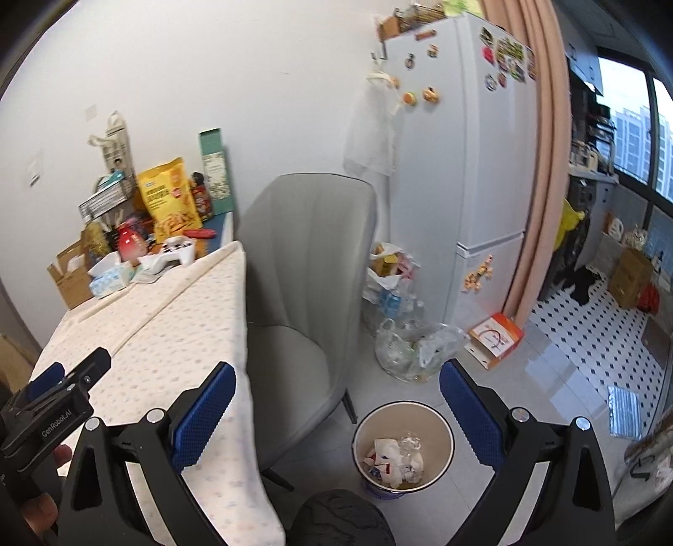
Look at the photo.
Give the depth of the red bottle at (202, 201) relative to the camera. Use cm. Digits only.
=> 86.5
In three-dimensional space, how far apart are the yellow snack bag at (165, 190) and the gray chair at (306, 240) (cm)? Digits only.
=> 56.0
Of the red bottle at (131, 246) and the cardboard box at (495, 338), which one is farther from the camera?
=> cardboard box
